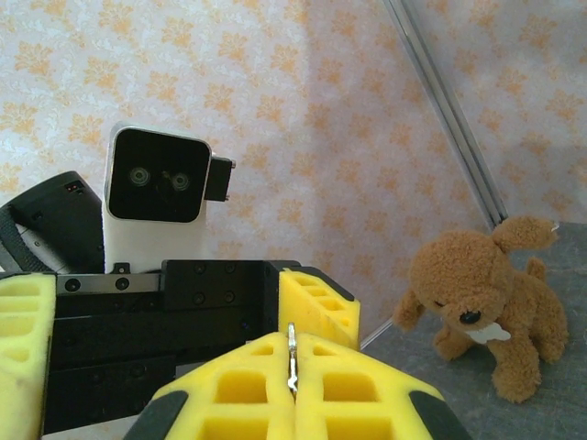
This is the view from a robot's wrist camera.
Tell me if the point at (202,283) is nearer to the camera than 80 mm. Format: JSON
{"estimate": false}
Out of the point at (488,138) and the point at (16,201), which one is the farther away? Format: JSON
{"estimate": "point at (488,138)"}
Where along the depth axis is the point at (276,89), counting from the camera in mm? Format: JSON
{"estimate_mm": 666}
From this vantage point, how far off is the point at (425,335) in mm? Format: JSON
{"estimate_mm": 619}
